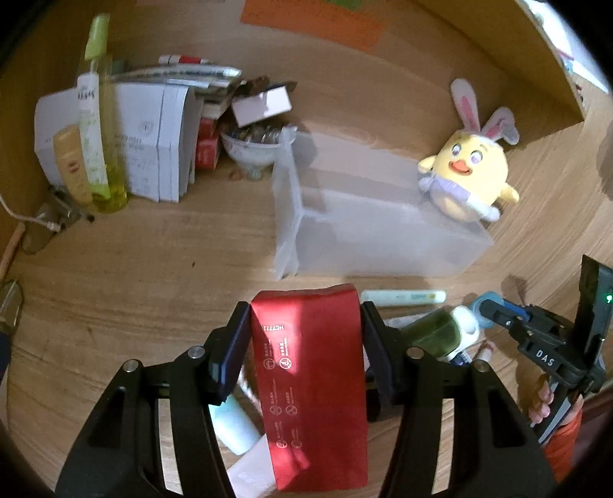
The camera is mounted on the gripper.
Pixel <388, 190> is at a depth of 342 mm.
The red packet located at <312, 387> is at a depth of 88 mm.
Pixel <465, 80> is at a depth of 278 mm.
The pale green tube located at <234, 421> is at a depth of 108 mm.
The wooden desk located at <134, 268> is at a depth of 169 mm.
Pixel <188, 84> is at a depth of 165 mm.
